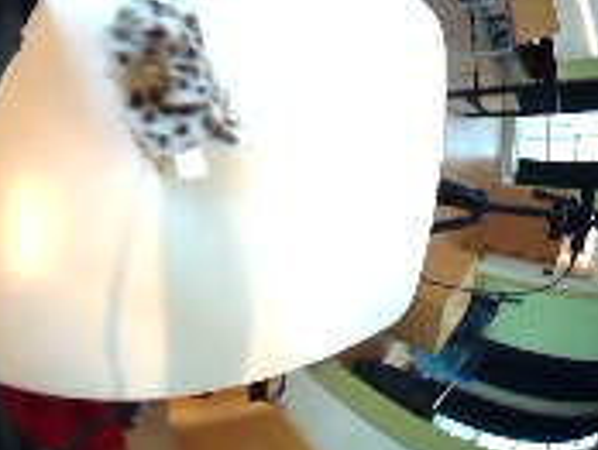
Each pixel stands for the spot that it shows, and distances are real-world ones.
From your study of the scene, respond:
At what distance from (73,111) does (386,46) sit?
17.89 inches

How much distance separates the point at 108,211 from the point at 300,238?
0.777 feet

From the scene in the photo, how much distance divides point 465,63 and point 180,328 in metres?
2.743

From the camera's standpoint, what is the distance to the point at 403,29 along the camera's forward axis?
1.226ft

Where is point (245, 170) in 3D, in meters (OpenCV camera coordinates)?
(-0.059, -0.060, 0.283)

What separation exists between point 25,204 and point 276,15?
1.141 ft

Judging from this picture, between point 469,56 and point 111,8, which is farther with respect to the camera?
point 469,56

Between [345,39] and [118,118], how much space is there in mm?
317

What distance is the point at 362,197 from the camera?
406mm

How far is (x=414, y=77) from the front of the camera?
41.6 cm

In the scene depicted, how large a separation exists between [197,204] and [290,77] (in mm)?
187

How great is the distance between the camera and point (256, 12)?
225mm

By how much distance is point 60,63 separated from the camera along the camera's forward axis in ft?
0.445

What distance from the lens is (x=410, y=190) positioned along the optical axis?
0.483m

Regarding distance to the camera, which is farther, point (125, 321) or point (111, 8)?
point (125, 321)

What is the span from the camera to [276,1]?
0.766 feet

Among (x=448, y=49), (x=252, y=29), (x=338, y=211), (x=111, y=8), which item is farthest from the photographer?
(x=448, y=49)

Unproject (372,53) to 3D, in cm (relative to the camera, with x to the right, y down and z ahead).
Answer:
(12.8, -25.7, 34.3)

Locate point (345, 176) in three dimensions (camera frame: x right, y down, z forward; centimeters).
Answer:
(6.8, -6.7, 37.3)

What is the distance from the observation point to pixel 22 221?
0.532 ft

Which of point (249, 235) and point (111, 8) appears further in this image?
point (249, 235)

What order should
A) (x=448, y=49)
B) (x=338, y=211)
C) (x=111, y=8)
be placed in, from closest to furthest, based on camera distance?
(x=111, y=8), (x=338, y=211), (x=448, y=49)

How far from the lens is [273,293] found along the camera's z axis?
0.361 m
